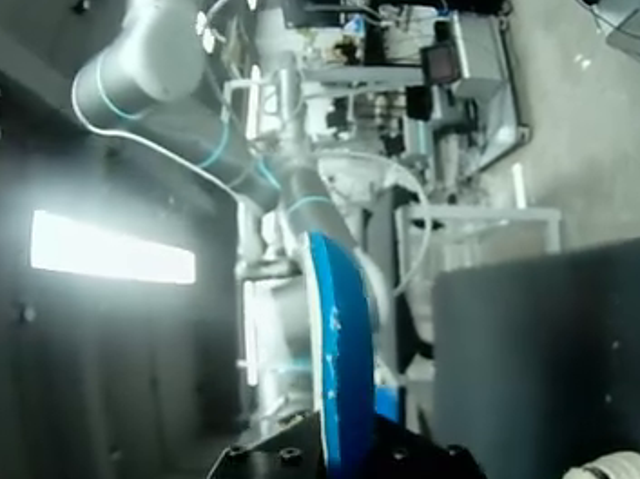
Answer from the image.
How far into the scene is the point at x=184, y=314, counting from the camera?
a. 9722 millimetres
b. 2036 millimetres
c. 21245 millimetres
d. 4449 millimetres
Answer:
d
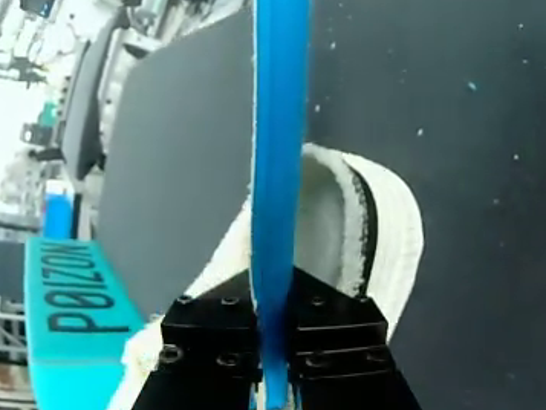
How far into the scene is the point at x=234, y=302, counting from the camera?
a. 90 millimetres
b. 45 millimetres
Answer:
a
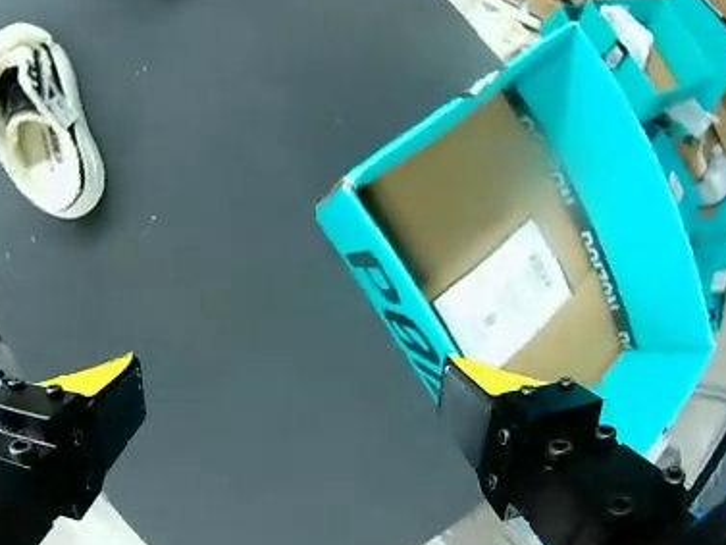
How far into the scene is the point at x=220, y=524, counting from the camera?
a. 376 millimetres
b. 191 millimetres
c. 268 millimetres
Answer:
a
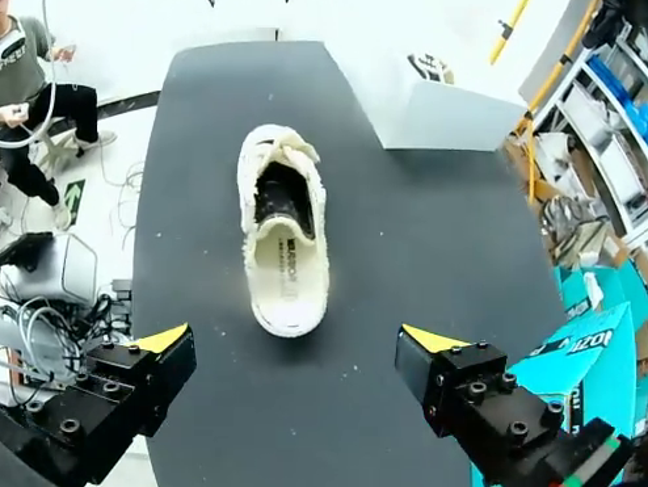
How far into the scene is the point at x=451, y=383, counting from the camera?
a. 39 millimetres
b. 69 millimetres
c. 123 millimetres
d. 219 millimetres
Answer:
b
